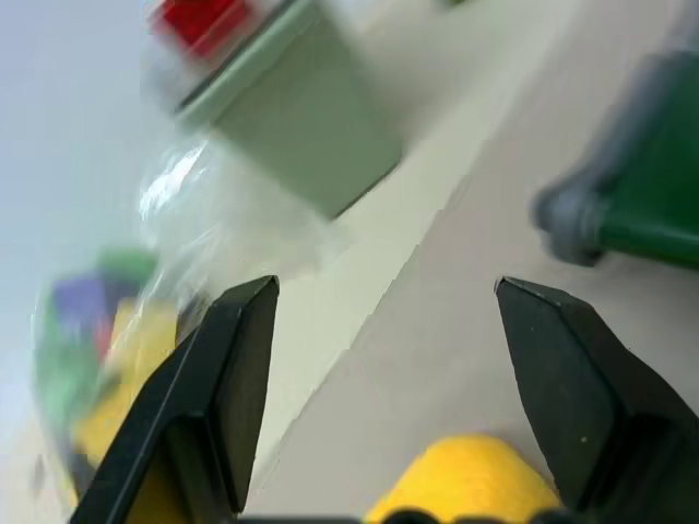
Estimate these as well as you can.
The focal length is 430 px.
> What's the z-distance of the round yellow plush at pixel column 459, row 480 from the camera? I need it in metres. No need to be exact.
0.16 metres
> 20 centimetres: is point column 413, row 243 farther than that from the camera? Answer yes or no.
yes
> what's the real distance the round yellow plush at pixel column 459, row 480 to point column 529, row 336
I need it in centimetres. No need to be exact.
10 centimetres
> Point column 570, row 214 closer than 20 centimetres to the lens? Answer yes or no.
yes
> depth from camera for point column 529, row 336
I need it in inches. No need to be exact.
4 inches
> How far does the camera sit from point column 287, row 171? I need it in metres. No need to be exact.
0.32 metres
